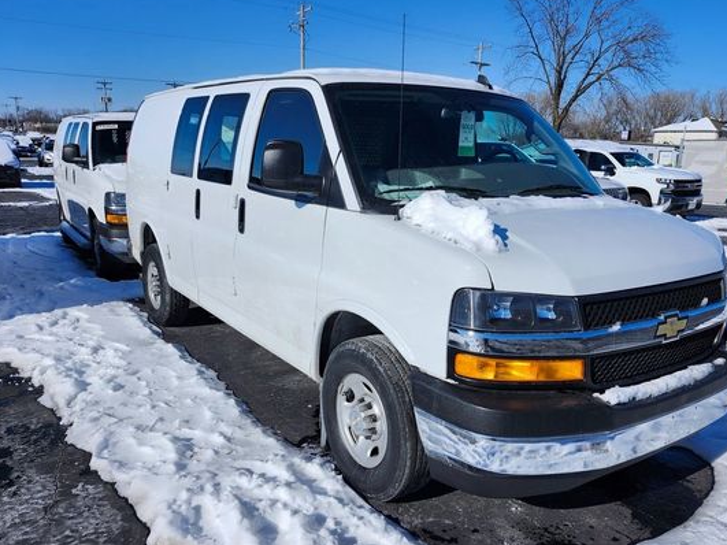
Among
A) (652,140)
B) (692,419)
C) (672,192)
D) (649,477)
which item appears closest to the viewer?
(692,419)

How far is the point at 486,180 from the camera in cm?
349

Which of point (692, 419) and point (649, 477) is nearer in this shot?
point (692, 419)

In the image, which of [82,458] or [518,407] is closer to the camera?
[518,407]

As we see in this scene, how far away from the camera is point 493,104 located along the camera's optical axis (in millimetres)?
4106

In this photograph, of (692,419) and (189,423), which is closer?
(692,419)

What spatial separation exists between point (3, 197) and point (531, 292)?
20.4 metres

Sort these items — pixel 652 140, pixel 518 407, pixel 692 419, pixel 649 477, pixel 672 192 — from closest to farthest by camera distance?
pixel 518 407 < pixel 692 419 < pixel 649 477 < pixel 672 192 < pixel 652 140

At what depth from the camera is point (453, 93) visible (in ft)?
12.9

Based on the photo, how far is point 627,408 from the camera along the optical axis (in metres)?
2.53

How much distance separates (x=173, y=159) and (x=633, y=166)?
16226 mm

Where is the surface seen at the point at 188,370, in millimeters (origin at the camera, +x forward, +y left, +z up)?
(4855, 1365, -765)

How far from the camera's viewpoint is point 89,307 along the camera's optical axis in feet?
21.7

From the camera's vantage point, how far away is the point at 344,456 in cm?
329

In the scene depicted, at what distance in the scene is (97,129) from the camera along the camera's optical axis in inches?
354

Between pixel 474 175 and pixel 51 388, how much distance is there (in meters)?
3.34

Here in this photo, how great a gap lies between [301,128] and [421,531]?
230 cm

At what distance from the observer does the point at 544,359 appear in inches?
97.4

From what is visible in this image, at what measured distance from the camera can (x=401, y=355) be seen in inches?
111

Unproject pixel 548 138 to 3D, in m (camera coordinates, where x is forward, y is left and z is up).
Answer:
(4.16, -1.25, 0.90)

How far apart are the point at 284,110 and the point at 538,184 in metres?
1.61

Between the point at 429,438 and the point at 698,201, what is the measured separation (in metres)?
18.0

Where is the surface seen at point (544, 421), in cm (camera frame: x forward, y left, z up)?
(241, -72, -59)
